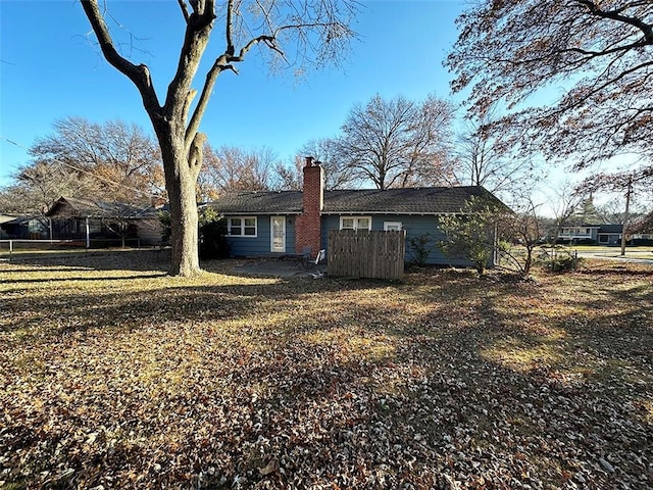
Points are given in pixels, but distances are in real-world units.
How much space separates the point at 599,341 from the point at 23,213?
127ft

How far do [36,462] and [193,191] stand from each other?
8.59 m

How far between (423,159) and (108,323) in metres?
26.3

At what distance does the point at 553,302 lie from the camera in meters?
7.39

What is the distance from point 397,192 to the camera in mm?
16234

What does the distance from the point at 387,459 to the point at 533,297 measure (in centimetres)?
759

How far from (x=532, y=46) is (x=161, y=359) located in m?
11.6

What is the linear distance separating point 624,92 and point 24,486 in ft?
47.8

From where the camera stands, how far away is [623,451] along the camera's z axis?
2406 millimetres

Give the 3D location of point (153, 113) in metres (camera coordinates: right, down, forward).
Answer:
(-5.09, -3.86, 8.74)

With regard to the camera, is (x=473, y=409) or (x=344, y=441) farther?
(x=473, y=409)

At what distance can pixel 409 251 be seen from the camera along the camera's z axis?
13586 mm

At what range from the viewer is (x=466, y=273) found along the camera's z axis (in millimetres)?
11336

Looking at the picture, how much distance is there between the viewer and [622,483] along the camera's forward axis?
2.09 metres

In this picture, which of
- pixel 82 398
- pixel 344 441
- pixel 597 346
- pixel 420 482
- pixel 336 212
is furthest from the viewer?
pixel 336 212

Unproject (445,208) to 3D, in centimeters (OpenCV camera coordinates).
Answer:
(532, -162, 1330)

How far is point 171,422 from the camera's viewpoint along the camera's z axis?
2596 mm

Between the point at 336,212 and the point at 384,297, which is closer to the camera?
the point at 384,297

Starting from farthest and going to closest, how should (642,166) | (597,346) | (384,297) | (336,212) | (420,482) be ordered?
(336,212) → (642,166) → (384,297) → (597,346) → (420,482)

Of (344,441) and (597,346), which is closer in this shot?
(344,441)

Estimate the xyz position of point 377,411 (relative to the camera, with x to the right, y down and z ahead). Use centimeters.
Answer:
(48, 160, 285)

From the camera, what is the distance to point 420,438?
250cm

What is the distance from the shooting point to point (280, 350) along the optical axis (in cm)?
421
